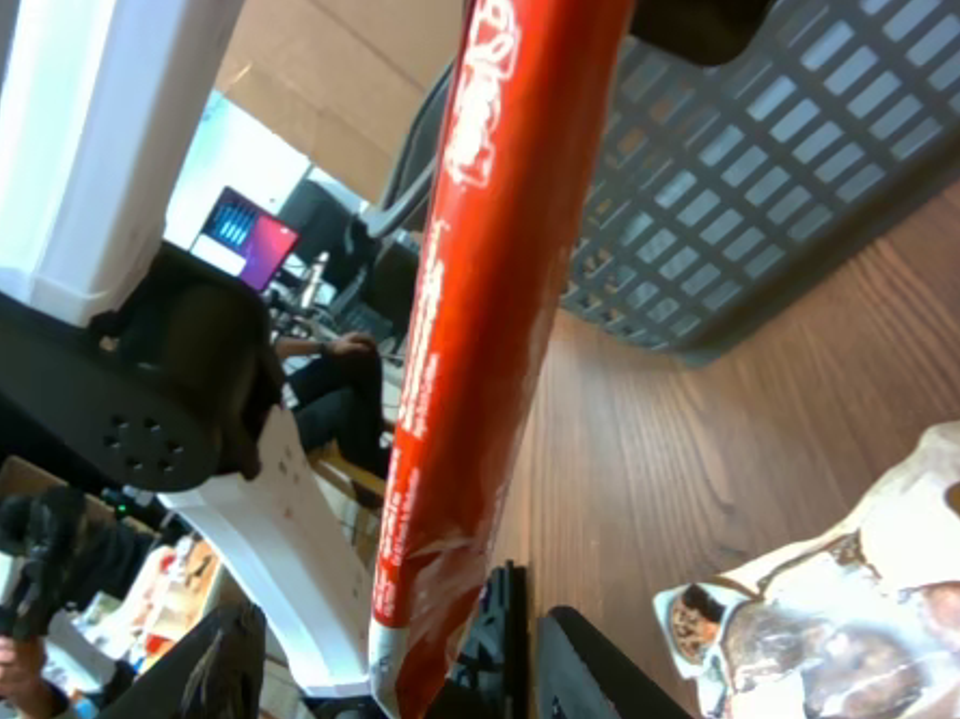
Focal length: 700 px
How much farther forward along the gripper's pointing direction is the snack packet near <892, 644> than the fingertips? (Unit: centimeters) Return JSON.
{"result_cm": 16.1}
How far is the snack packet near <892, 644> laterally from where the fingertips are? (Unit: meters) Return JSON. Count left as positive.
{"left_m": -0.215}
